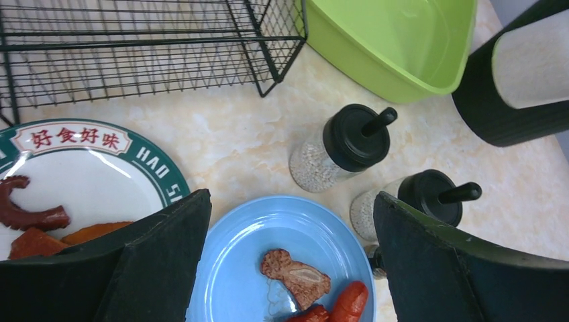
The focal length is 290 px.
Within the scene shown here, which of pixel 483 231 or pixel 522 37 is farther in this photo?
pixel 483 231

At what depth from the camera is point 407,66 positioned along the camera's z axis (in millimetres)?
501

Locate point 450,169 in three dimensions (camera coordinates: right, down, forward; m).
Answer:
(0.258, 0.013, 0.461)

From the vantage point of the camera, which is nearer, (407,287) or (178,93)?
(407,287)

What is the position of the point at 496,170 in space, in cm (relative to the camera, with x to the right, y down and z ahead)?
(36.4, 1.7, 50.5)

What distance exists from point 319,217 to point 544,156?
1.808 ft

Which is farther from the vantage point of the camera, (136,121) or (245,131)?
(245,131)

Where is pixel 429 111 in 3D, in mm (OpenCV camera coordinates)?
(236, -84, 488)

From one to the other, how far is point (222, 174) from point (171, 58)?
0.501 ft

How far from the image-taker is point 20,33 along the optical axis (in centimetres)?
27.8

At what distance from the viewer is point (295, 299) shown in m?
0.294

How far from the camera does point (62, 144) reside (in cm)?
25.8

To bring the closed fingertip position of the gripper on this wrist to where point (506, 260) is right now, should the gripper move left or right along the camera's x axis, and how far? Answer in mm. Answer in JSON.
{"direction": "right", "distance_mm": 49}

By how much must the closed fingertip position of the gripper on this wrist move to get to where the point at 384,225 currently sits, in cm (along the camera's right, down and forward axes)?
(4.3, 0.9, -1.9)

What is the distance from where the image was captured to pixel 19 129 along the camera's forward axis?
24.1 cm

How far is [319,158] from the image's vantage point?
29.0cm

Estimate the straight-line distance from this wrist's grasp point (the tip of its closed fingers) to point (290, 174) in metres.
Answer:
0.202

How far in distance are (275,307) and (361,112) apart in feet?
0.692

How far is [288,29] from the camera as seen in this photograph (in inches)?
16.78

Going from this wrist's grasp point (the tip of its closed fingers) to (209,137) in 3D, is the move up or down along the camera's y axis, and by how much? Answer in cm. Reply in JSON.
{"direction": "up", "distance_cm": 4.6}

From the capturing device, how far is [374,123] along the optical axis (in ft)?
0.813

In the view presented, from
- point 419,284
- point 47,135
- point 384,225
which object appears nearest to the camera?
point 419,284

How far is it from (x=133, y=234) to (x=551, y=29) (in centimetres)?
51.4

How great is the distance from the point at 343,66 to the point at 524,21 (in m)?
0.277

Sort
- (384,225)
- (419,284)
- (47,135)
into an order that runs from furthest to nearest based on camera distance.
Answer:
(47,135)
(384,225)
(419,284)

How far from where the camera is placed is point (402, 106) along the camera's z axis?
46.7cm

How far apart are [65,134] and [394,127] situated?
408mm
